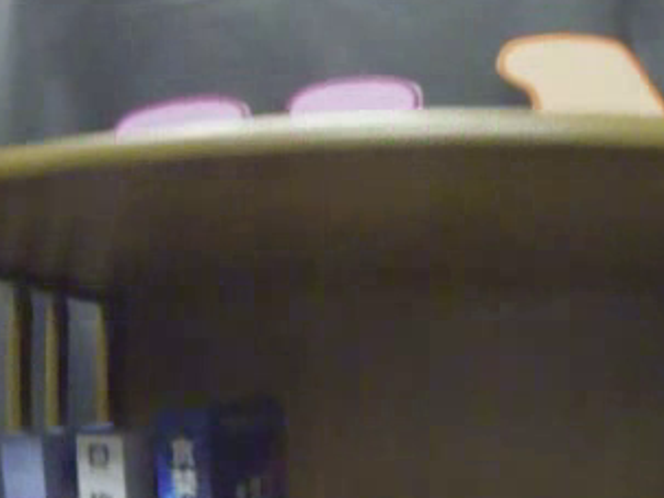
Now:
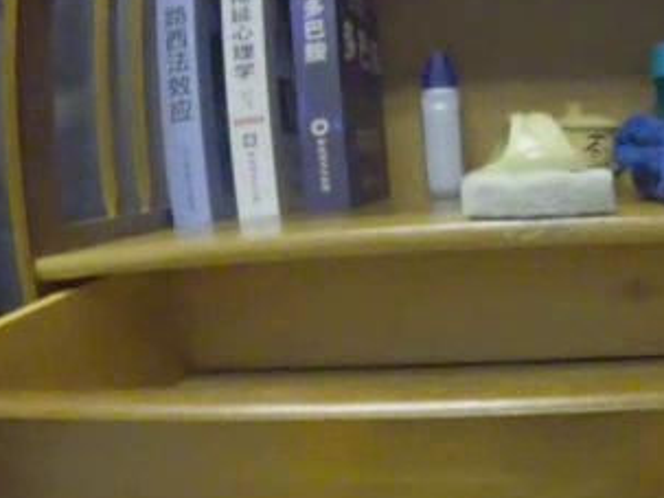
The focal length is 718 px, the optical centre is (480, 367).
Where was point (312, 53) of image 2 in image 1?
out of view
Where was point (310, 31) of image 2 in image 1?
out of view
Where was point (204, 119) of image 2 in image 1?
out of view
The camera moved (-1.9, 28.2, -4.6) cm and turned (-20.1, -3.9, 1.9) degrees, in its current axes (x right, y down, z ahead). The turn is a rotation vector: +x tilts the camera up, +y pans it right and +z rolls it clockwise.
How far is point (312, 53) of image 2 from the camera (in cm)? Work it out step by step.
Same point in image 1: out of view, so can't triangulate
Depth: about 47.2 cm
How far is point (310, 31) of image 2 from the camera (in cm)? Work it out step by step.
Same point in image 1: out of view, so can't triangulate
Depth: about 46.5 cm
